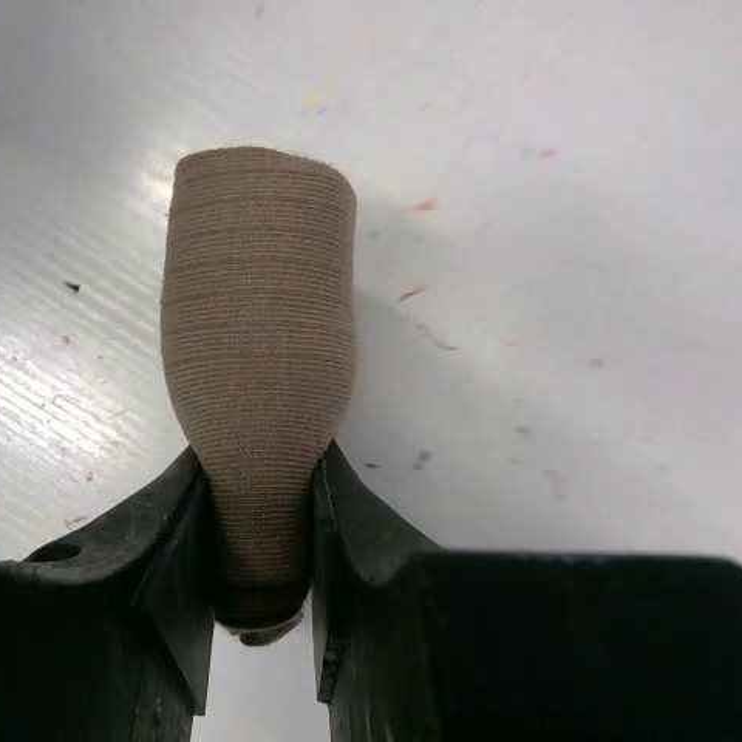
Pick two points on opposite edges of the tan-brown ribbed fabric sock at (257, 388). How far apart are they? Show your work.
True span ≈ 3.6 cm
Edges: (169, 388), (351, 388)
Apparent span = 351 − 169 = 182 px
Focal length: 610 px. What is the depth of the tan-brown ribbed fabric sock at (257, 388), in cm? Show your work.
Distance from the camera = focal length × true span / apparent span = 610 × 3.6 / 182 = 12.1 cm
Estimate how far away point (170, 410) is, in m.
0.186
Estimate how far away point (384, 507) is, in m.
0.092
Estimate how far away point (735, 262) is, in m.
0.189
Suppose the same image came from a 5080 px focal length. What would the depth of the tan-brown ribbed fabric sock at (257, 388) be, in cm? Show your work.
Distance from the camera = focal length × true span / apparent span = 5080 × 3.6 / 182 = 100.5 cm
